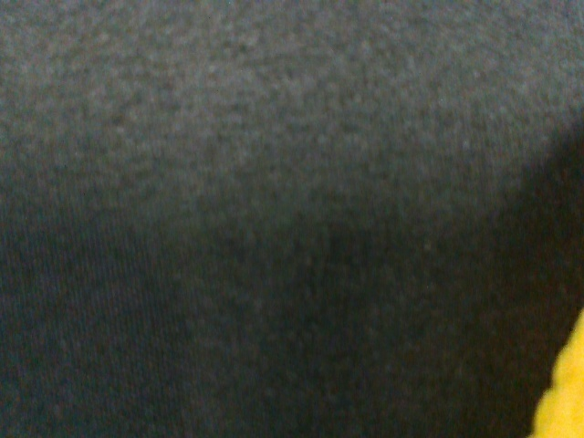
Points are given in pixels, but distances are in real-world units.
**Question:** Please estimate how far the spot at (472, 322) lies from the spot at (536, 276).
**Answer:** ~0.8cm

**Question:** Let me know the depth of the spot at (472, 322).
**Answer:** Close to 6.0cm.

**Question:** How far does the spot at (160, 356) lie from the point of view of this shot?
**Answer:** 6.1cm from the camera.

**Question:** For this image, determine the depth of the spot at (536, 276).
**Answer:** Looks like 6.0cm.

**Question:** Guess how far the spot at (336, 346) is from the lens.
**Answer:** Estimated at 6.0cm.

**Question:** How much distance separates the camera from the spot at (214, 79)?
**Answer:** Depth: 6.0cm.

